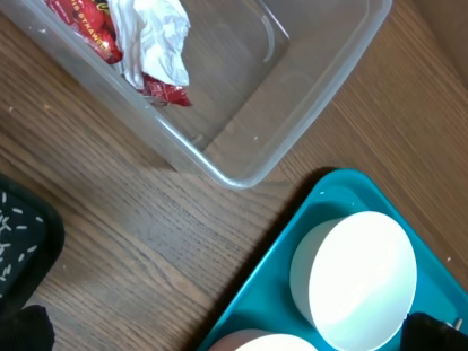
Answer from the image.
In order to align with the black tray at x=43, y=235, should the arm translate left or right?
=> left
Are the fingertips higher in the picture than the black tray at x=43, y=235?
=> no
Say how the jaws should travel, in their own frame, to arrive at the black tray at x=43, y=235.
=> 12.1 cm to the left, 5.7 cm down, 13.4 cm forward
